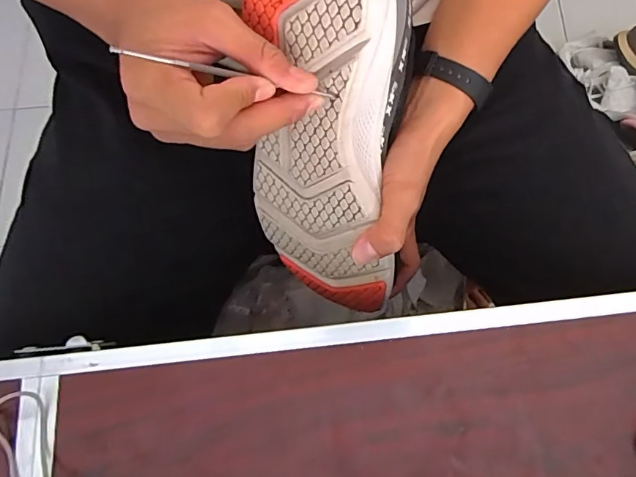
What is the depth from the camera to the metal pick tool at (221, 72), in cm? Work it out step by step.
Edges: (109, 48), (334, 97)
Real span across the line of sight: about 12.3 cm
Span in pixels = sqrt((334 - 109)^2 + (97 - 48)^2) = 230 px
Focal length: about 470 px
Distance = focal length * real span / span in pixels = 470 * 12.3 / 230 = 25.1 cm
